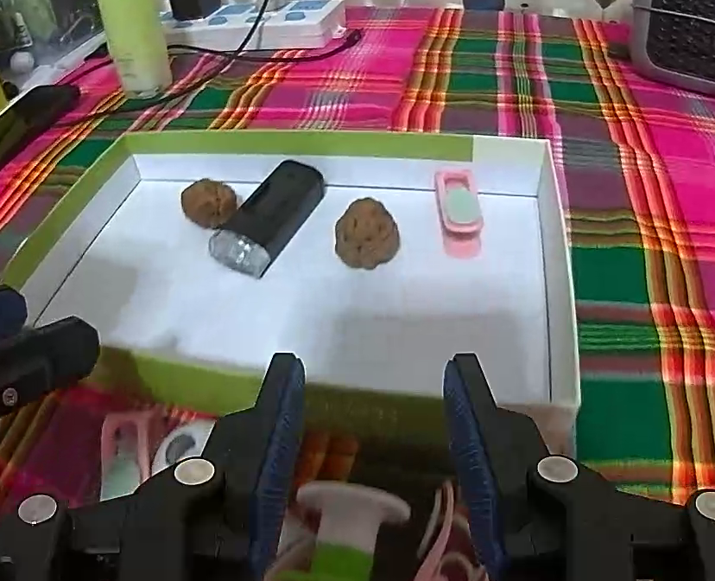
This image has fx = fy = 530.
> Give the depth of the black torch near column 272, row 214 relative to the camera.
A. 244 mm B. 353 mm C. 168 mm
A. 244 mm
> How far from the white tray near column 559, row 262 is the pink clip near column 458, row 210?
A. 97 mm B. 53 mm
B. 53 mm
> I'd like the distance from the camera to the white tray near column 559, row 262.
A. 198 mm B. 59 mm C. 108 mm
A. 198 mm
